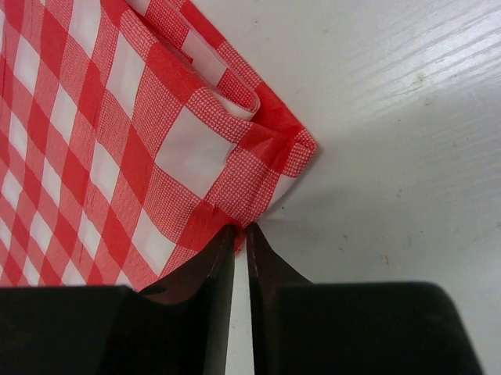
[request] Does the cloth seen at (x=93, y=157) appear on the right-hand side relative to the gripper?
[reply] No
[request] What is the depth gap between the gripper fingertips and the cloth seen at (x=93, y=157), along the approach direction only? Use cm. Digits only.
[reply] 6.2
